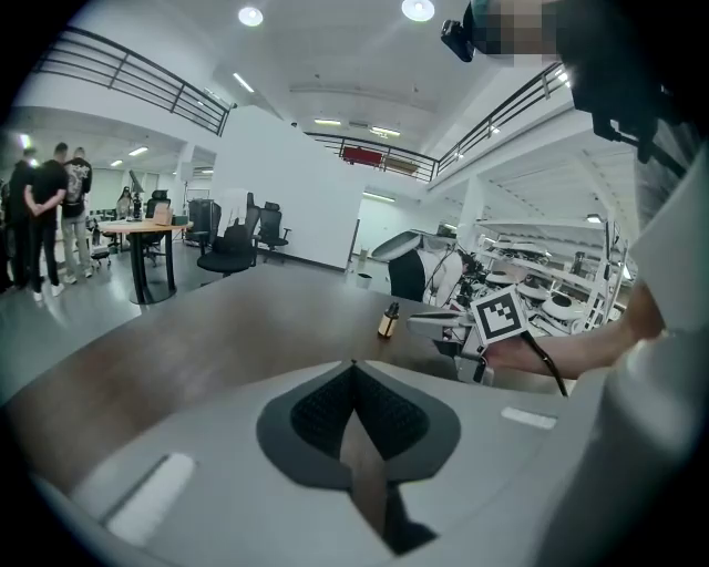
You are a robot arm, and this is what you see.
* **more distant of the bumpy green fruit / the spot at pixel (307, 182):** not in frame
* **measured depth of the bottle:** 0.33 m
